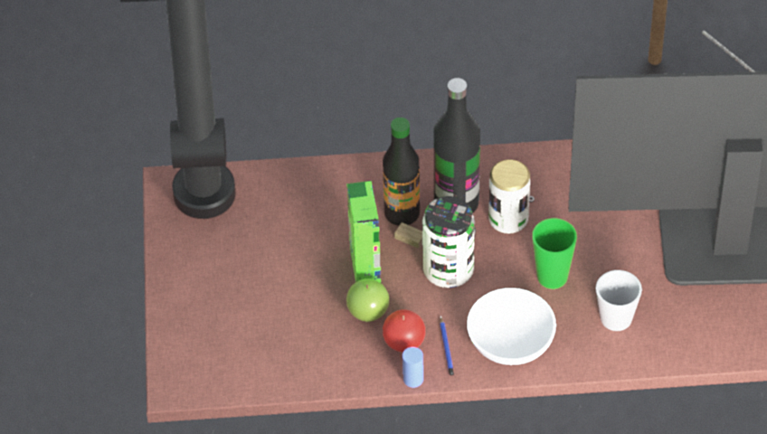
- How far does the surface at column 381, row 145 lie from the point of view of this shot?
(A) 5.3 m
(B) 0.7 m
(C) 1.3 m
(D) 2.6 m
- A
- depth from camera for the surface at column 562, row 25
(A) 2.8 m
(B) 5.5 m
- B
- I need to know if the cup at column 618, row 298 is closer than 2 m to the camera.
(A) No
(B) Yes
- A
